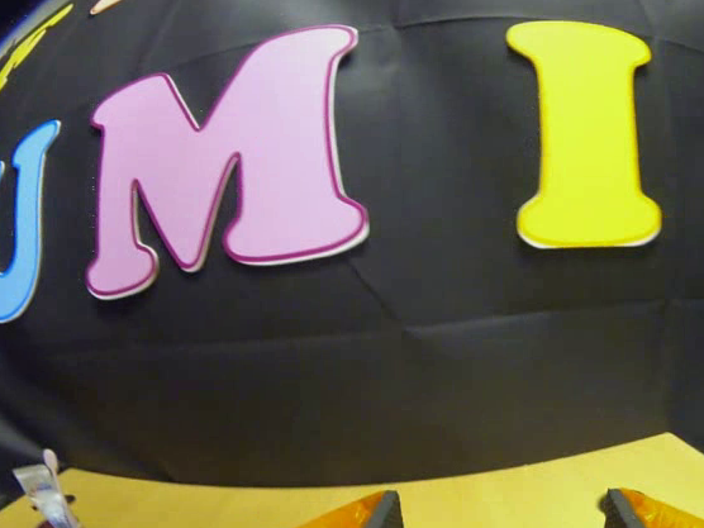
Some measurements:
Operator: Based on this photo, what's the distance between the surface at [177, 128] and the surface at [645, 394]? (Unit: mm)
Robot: 658
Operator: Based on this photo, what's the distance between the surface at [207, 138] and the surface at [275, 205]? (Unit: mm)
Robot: 131
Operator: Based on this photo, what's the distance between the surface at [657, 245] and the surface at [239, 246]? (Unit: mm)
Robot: 448
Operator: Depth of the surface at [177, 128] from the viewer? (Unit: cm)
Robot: 43.2
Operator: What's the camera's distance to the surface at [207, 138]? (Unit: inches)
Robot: 16.8
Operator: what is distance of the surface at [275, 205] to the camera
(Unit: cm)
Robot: 41.8
